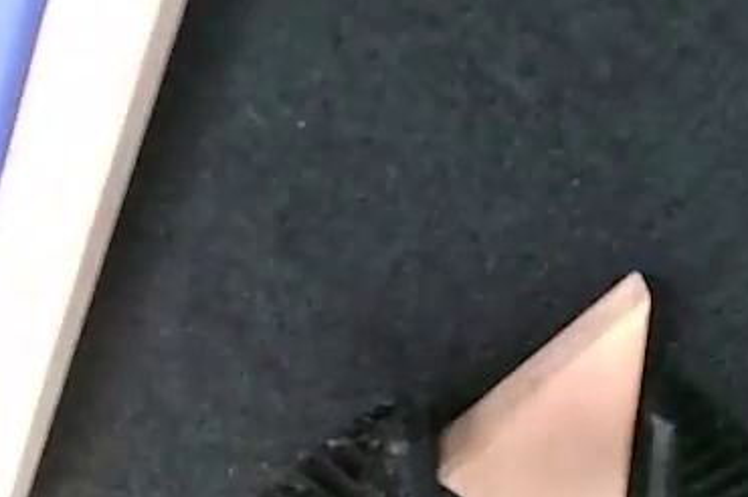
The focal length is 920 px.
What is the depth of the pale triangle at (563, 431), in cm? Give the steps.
Actual size ≈ 2.4 cm
Edge pixels: (458, 418), (631, 440)
Apparent size = sqrt((631 - 458)^2 + (440 - 418)^2) = 174 px
Depth = focal length * actual size / apparent size = 920 * 2.4 / 174 = 12.7 cm
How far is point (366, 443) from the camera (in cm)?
11.6
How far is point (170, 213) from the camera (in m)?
0.117
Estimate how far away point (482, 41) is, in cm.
10.7
